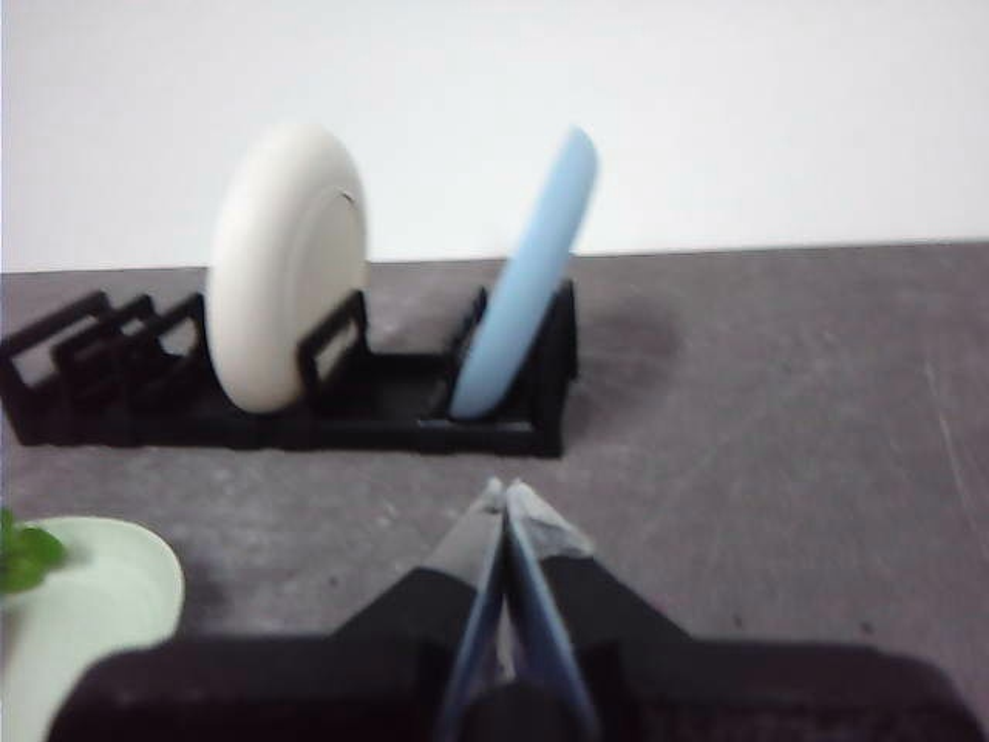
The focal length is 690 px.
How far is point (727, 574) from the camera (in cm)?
33.6
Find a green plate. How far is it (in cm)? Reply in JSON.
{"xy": [95, 603], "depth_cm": 35.9}
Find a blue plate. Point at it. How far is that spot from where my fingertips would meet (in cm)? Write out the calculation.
Where the fingertips would meet: at (506, 503), depth ≈ 13.4 cm
Blue plate: at (533, 279), depth ≈ 35.9 cm
Ahead = object depth - fingertip depth = 35.9 - 13.4 = 22.5 cm
Right of the fingertips ≈ 1.4 cm
Down from the fingertips ≈ -7.2 cm
Distance = sqrt(ahead^2 + right^2 + down^2) = sqrt(22.5^2 + 1.4^2 + (-7.2)^2) = 23.7 cm
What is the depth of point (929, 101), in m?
0.661
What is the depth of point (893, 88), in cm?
66.2
